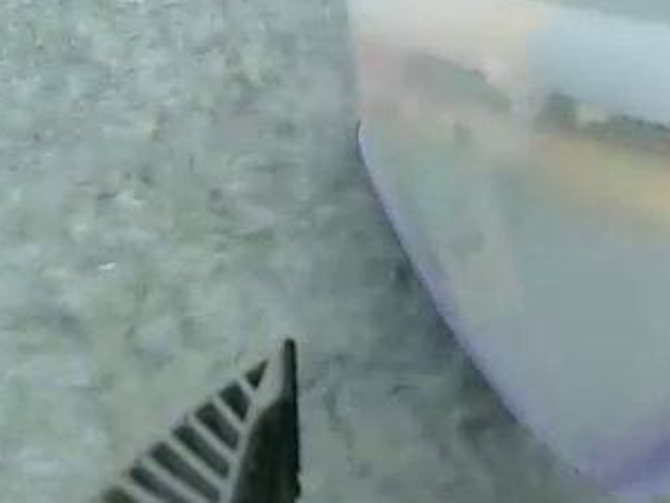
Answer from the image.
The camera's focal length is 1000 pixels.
| est. distance the surface at <312, 341> to the surface at <32, 136> (centimetres) | 10 |
| the surface at <250, 239> distance from viewpoint (centimetres) | 28 |
| the surface at <168, 23> observed depth (centimetres) | 29 |
| lens-to-surface at <326, 348> distance (centimetres) | 28 |
